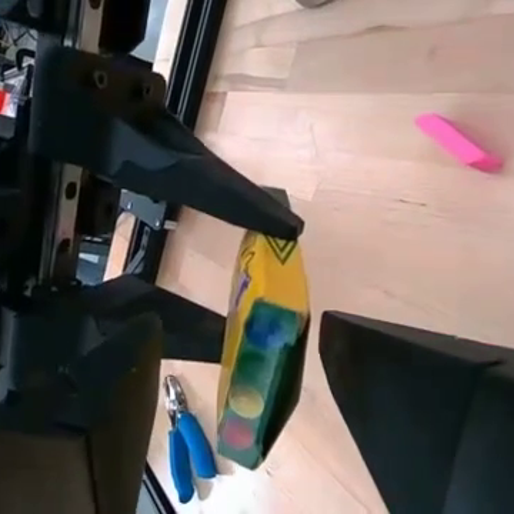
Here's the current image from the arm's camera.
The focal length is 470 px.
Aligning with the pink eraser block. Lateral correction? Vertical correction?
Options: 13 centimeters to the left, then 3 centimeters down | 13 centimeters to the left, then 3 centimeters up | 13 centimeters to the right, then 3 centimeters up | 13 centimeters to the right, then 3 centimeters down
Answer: 13 centimeters to the right, then 3 centimeters up
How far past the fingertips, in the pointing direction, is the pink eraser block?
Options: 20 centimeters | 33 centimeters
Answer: 20 centimeters
